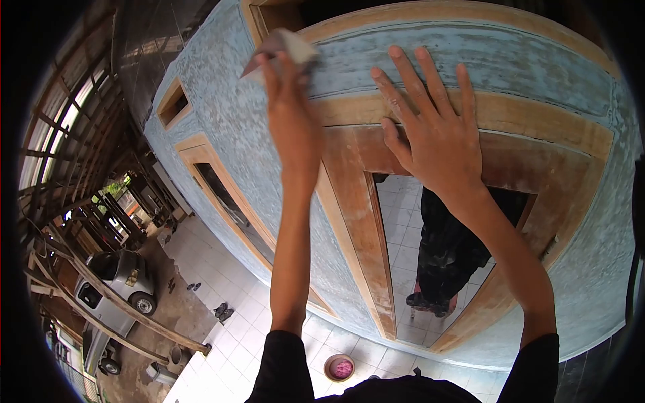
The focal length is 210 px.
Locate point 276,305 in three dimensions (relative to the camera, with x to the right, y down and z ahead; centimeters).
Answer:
(-9.6, 16.4, 30.6)

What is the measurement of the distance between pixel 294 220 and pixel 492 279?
1.311 ft

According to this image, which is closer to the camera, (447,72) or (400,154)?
(447,72)

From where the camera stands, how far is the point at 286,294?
299 millimetres

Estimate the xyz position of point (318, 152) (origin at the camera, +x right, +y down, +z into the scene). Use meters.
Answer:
(-0.018, -0.064, 0.242)

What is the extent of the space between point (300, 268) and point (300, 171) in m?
0.146

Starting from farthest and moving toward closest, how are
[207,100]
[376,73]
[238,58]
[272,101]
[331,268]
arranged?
[331,268], [207,100], [238,58], [272,101], [376,73]

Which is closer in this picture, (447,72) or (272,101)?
(447,72)

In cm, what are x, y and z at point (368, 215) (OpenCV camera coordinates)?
(6.3, 1.7, 36.8)

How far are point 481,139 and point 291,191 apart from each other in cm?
23.5

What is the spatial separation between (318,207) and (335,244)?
131 mm

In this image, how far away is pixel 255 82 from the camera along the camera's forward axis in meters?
0.271

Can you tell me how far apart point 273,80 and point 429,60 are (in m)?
0.183

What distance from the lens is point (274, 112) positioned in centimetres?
21.4

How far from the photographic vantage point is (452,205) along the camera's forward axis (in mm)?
205

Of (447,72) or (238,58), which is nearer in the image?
(447,72)

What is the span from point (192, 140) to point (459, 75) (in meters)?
0.735

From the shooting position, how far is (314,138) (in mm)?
233

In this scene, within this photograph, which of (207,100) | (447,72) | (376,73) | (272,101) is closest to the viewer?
(447,72)

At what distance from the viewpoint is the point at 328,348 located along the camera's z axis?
174.4 cm

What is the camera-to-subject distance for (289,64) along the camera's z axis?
8.10 inches

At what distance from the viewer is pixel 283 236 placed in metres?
0.281

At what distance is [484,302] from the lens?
0.373m
